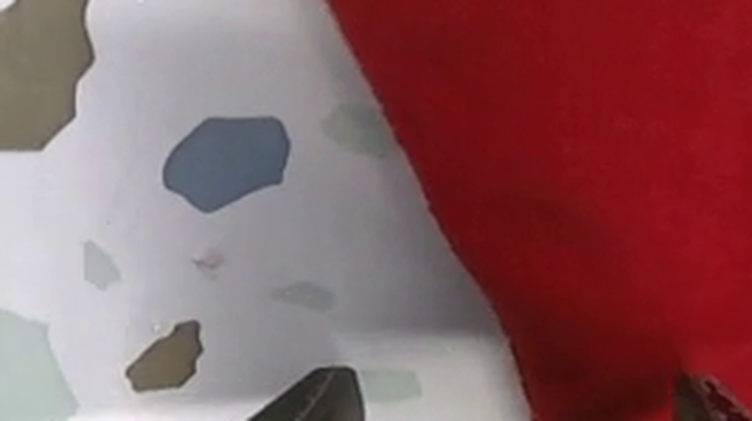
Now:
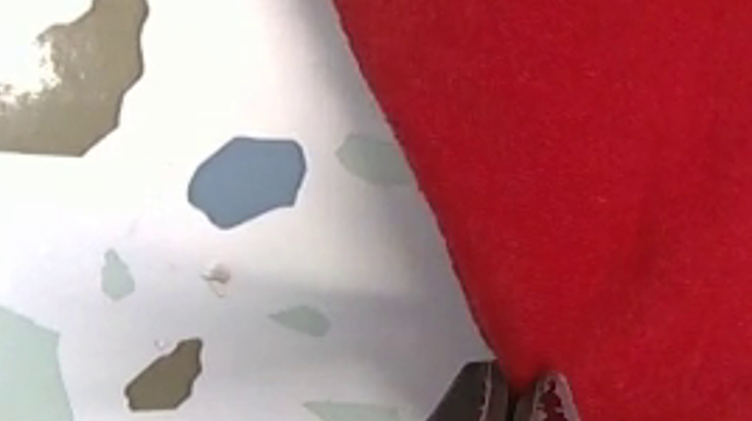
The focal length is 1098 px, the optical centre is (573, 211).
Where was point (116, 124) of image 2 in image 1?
[73, 114]
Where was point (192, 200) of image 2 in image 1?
[169, 185]
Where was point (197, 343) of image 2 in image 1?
[195, 325]
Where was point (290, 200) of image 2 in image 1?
[276, 178]
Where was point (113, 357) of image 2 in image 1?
[109, 343]
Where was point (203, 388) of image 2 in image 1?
[207, 366]
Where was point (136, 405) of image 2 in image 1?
[139, 386]
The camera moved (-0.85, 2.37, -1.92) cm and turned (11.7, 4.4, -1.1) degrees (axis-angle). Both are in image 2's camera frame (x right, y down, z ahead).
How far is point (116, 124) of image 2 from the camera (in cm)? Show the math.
Same point in image 1: (73, 114)
Lens distortion: small
Without the rotation = (73, 114) rotated by (-11.7, -4.4, 1.1) degrees = (-34, 329)
Parallax in y = 329 − 124 = 205 px
Pixels from centre = 329 − 211 = 118 px
Depth = (focal length × move down − pixels from centre × move ahead) / parallax = (1098 × 2.37 − 118 × (-1.92)) / 205 = (2602.26 − (-226.56)) / 205 = 2828.82 / 205 = 13.8 cm
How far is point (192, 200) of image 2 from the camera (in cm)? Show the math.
Same point in image 1: (169, 185)
Lens distortion: small
Without the rotation = (169, 185) rotated by (-11.7, -4.4, 1.1) degrees = (61, 405)
Parallax in y = 405 − 200 = 205 px
Pixels from centre = 405 − 211 = 194 px
Depth = (focal length × move down − pixels from centre × move ahead) / parallax = (1098 × 2.37 − 194 × (-1.92)) / 205 = (2602.26 − (-372.48)) / 205 = 2974.74 / 205 = 14.5 cm
